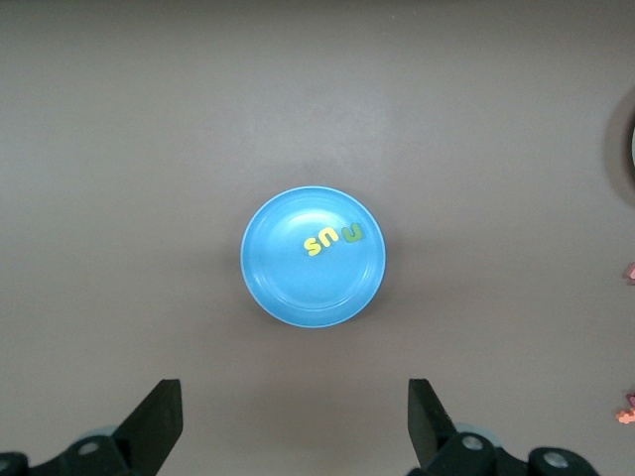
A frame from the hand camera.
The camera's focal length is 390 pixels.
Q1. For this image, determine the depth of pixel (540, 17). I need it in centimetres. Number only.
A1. 49.9

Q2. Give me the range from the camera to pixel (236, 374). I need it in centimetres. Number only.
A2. 57.5

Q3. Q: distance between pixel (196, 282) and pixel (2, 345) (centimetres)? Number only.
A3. 31.2

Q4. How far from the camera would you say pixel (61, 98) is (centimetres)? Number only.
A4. 51.7

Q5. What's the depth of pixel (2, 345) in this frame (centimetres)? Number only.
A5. 57.0

